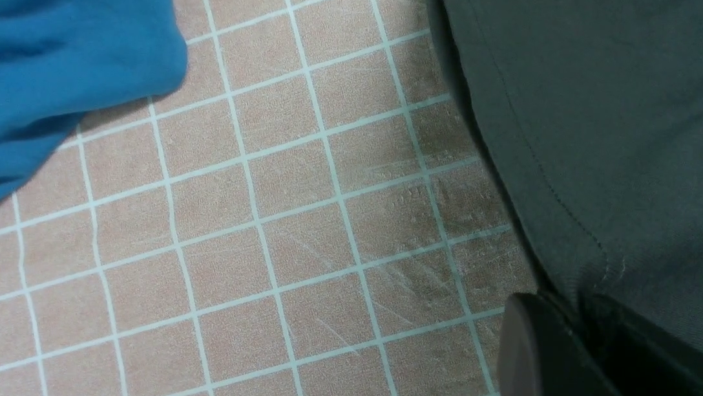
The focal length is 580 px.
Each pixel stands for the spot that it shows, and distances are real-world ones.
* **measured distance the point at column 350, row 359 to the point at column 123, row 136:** 0.187 metres
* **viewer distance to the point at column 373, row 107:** 0.328 metres
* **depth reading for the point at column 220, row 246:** 0.328 metres
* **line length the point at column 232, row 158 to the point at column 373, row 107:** 0.086 metres
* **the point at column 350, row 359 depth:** 0.308 metres
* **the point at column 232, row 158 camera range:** 0.336 metres
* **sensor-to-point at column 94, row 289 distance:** 0.335 metres
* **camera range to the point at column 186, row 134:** 0.342 metres
